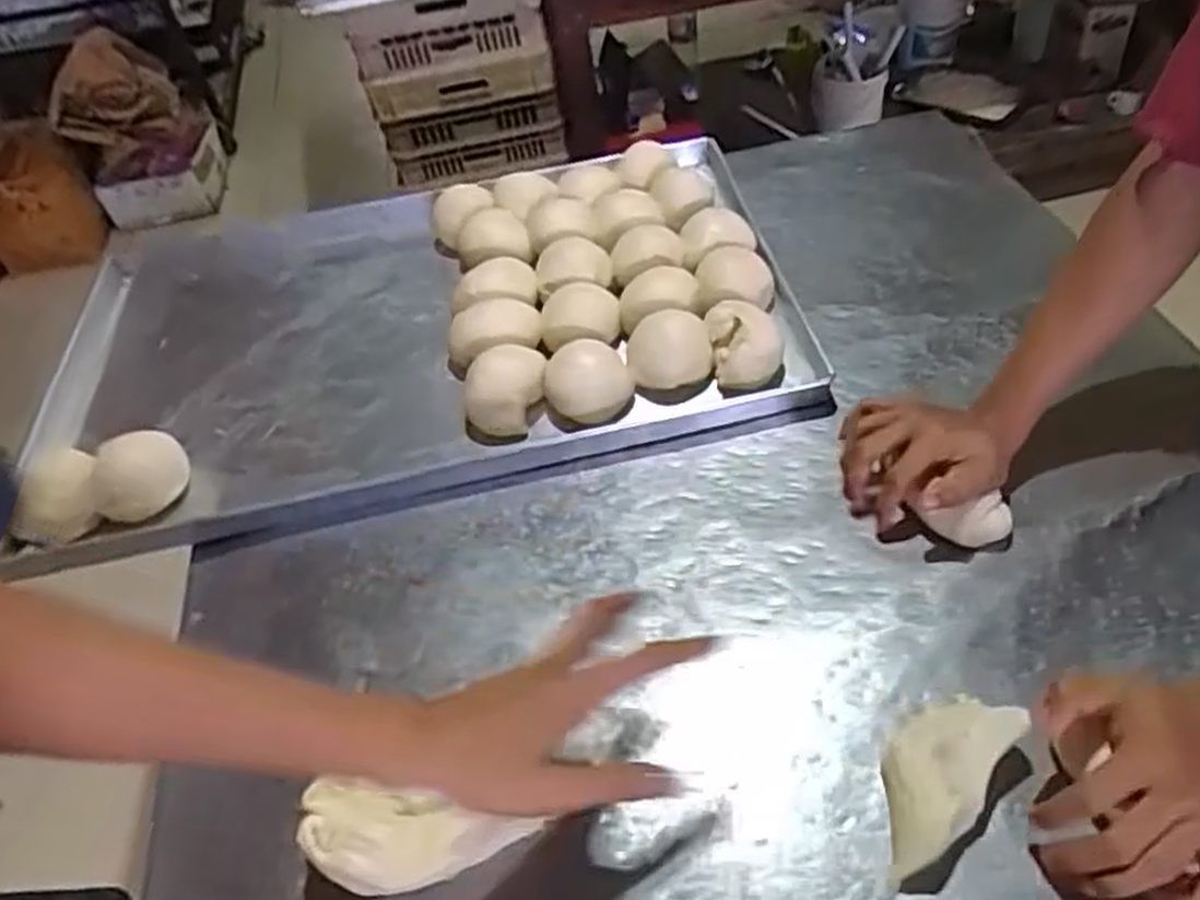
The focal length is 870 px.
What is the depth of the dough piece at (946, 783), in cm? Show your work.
Edges: (977, 698), (897, 890)
True size ≈ 12.8 cm
Size in the image = √((977 - 897)² + (890 - 698)²) = 208 px
Depth = focal length × true size / size in the image = 870 × 12.8 / 208 = 53.5 cm
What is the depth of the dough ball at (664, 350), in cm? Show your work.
Edges: (626, 353), (713, 353)
True size ≈ 8.1 cm
Size in the image = 713 - 626 = 87 px
Depth = focal length × true size / size in the image = 870 × 8.1 / 87 = 81.0 cm
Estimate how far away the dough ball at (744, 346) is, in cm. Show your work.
Edges: (743, 300), (743, 392)
True size ≈ 8.6 cm
Size in the image = 392 - 300 = 92 px
Depth = focal length × true size / size in the image = 870 × 8.6 / 92 = 81.3 cm
